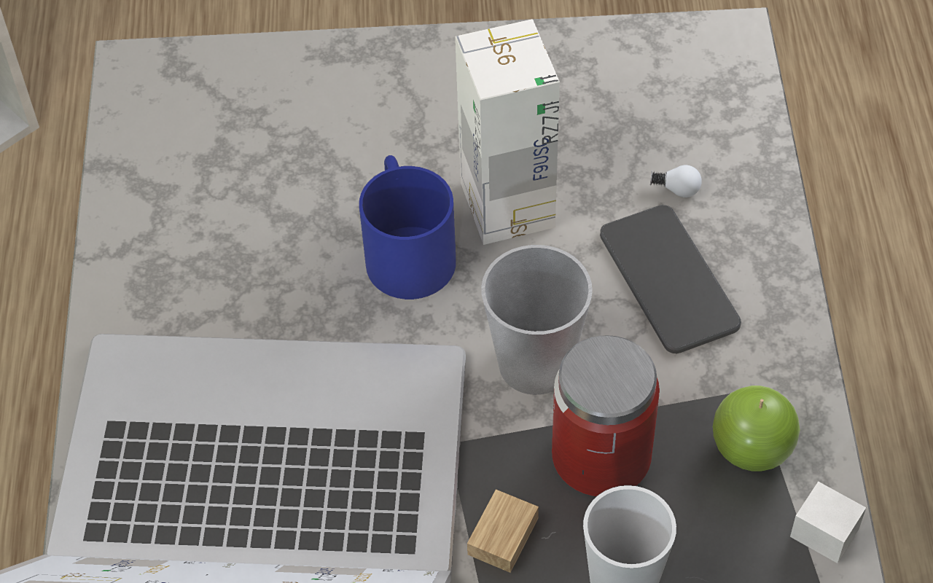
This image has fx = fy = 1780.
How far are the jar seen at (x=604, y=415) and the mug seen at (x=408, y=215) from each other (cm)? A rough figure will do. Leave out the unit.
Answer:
33
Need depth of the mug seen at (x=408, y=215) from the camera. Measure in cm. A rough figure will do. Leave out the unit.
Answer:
158
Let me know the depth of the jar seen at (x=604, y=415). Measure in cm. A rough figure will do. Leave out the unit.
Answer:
133
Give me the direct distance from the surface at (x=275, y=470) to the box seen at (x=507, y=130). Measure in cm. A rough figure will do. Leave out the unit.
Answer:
34
